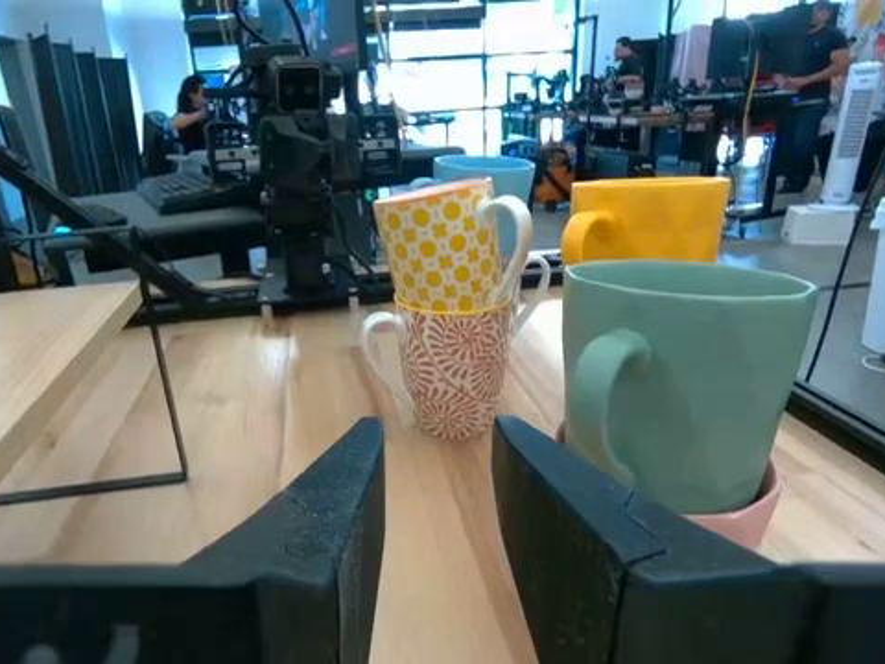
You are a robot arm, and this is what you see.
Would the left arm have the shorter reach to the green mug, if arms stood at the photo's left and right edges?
no
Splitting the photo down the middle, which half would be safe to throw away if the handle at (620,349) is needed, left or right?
left
